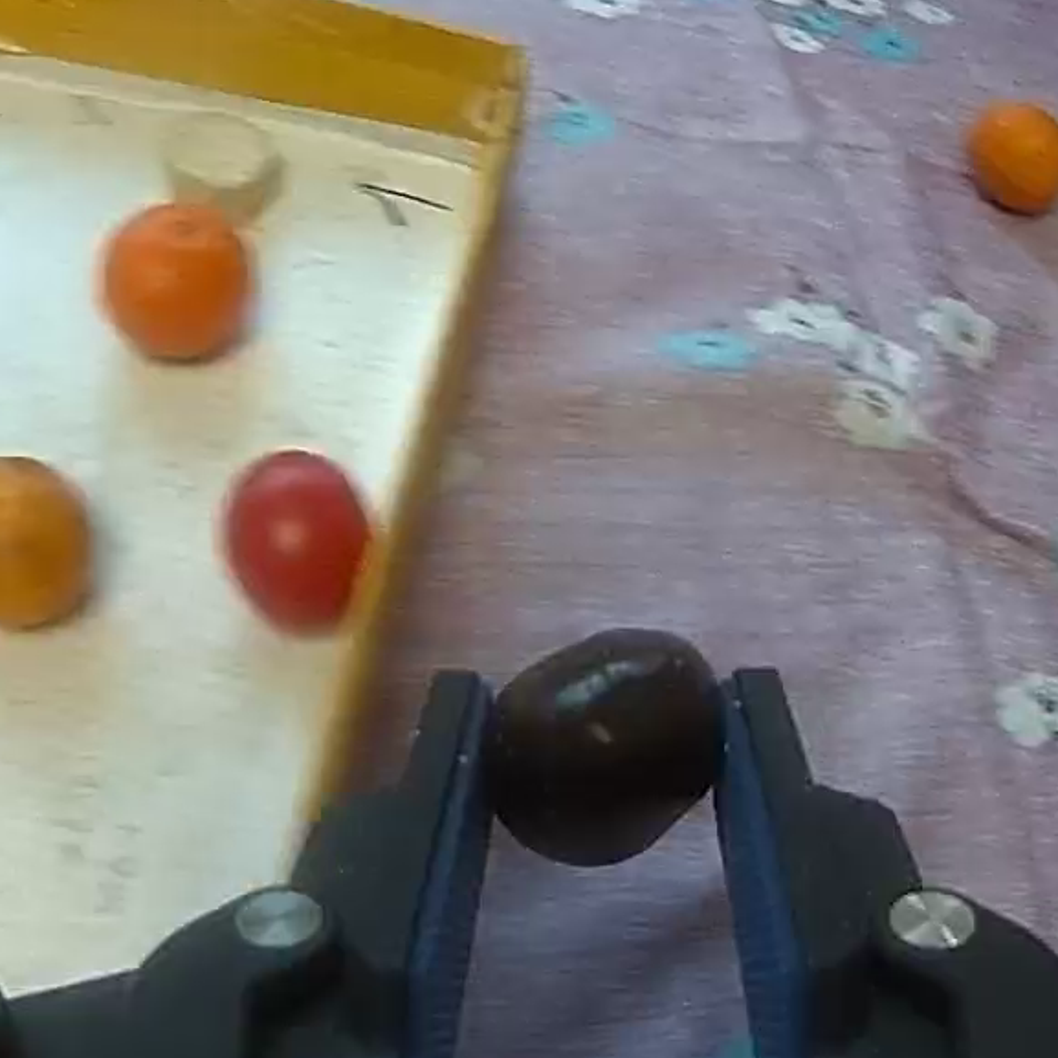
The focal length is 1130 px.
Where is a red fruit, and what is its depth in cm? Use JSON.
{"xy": [294, 510], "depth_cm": 19.5}
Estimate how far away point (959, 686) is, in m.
0.23
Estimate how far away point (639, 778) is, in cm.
10.9
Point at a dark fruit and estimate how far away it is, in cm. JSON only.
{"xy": [598, 750], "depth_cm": 10.8}
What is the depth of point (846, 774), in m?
0.21
